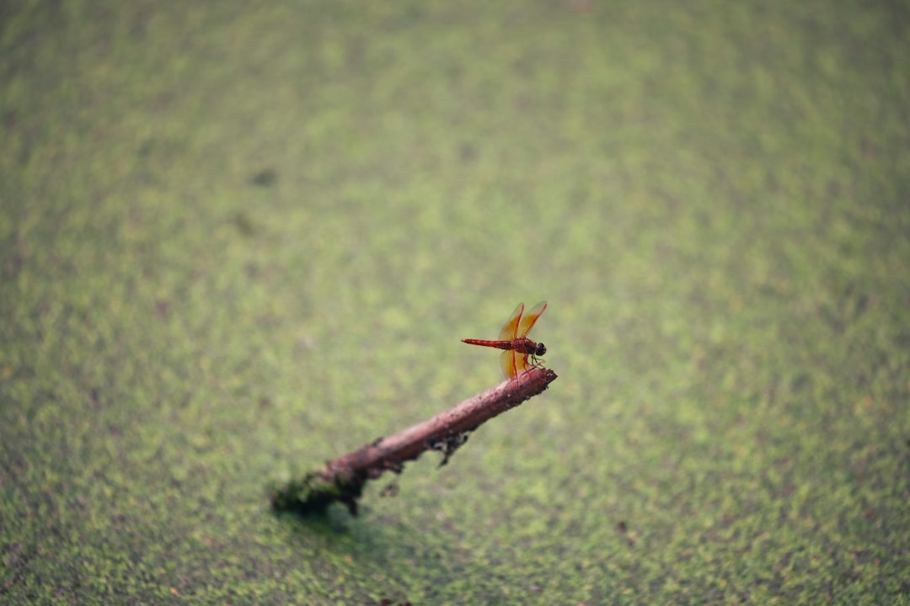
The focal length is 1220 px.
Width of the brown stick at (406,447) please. 1.5 centimetres.
